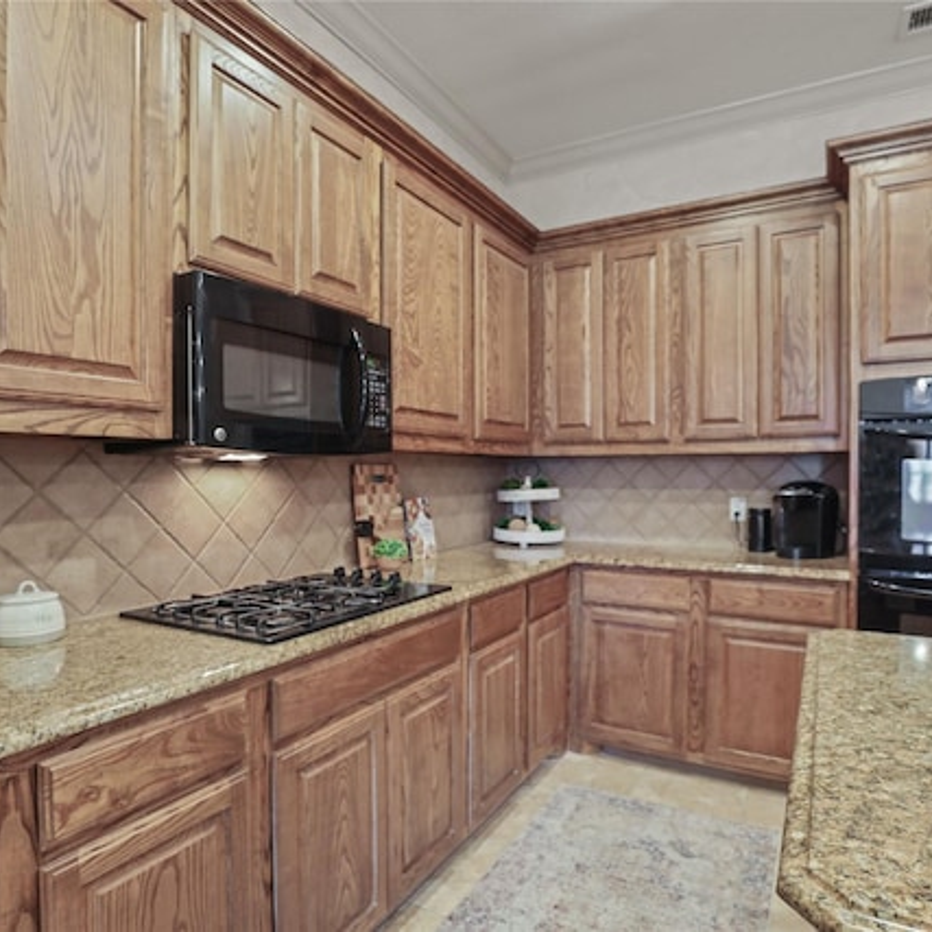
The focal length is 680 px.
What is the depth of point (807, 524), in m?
2.74
